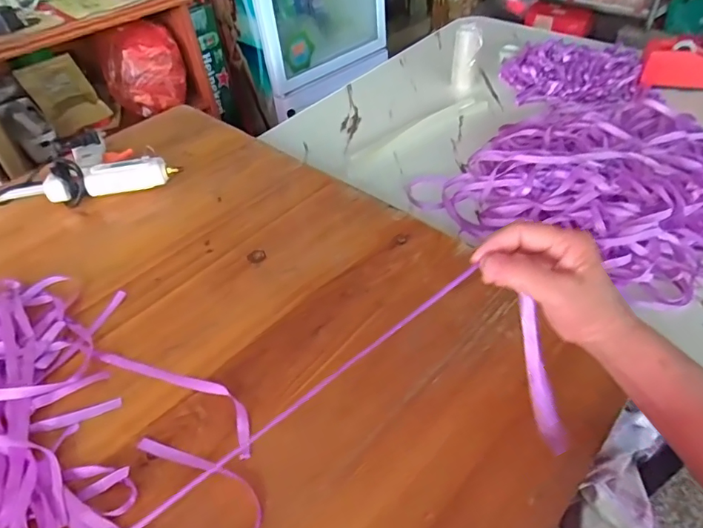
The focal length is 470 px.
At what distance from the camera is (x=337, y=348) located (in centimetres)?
45.8

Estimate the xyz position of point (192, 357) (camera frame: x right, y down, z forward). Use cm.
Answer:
(-15.9, 9.4, 47.1)

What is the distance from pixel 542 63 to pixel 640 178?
406mm

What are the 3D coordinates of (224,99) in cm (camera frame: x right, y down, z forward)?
(-56.0, -72.8, 208.0)

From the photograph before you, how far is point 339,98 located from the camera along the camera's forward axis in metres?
0.953

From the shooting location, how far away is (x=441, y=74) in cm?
98.4

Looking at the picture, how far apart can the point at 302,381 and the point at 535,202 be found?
392 mm

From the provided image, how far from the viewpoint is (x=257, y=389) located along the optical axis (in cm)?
44.0

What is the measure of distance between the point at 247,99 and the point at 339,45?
520mm

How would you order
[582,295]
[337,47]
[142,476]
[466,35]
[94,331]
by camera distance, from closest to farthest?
1. [582,295]
2. [142,476]
3. [94,331]
4. [466,35]
5. [337,47]

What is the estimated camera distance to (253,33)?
1710mm

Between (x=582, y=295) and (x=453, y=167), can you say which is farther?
(x=453, y=167)

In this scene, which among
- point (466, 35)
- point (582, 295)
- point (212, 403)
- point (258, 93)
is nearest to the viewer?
point (582, 295)

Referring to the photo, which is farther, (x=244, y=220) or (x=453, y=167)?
(x=453, y=167)

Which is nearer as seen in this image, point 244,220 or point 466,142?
point 244,220

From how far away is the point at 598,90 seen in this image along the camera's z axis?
86.8cm

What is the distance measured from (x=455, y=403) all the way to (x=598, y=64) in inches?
30.54

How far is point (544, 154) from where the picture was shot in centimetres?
65.3

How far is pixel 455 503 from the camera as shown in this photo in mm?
367

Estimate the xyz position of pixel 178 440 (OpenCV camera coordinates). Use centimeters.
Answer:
(-15.1, 15.4, 41.1)

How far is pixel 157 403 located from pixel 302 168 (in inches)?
14.96

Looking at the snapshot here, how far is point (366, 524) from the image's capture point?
35.5 cm

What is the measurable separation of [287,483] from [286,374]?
10.0 cm
